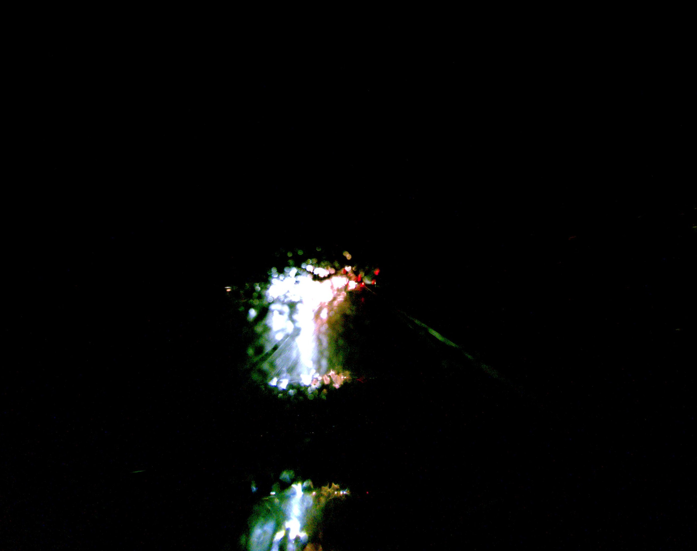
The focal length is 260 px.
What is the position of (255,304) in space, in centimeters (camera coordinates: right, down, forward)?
(-540, 165, 1433)

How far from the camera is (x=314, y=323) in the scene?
8467 mm

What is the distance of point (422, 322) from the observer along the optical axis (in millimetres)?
8060

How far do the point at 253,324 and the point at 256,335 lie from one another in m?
1.60

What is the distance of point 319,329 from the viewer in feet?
24.4

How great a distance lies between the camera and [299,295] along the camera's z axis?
15826mm

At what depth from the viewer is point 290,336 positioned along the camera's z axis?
656 centimetres

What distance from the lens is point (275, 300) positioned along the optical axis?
1556cm

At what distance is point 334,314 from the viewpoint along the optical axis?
10207 millimetres

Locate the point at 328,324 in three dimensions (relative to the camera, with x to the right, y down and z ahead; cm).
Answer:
(-78, 157, 821)

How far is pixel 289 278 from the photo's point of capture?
15783 mm

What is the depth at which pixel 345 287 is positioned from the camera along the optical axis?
22609mm

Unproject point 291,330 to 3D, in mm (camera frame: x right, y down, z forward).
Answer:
(-1662, 1504, 7038)

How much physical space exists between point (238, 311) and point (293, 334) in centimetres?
550
